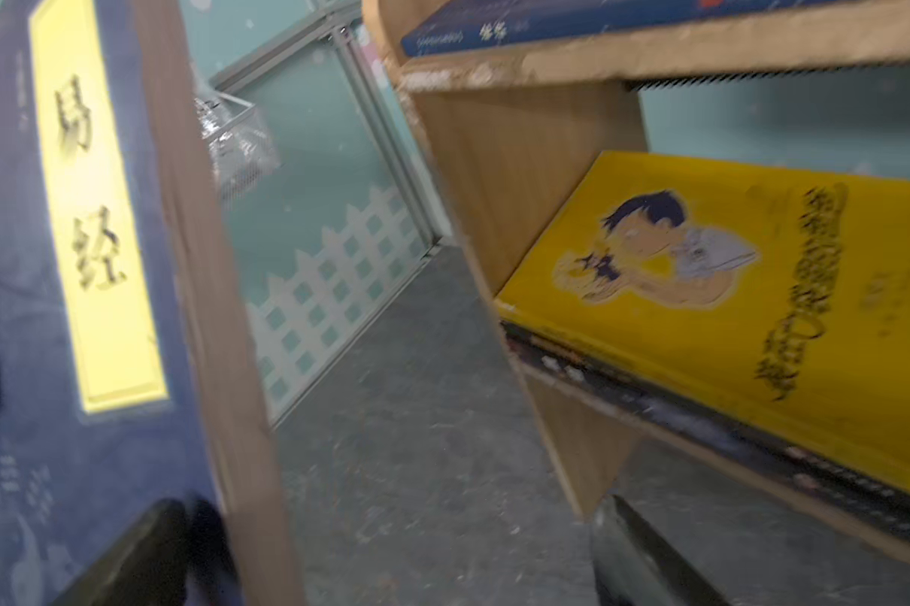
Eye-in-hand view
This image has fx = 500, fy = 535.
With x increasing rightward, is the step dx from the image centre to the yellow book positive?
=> Yes.
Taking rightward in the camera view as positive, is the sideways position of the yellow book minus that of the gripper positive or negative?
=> Positive.
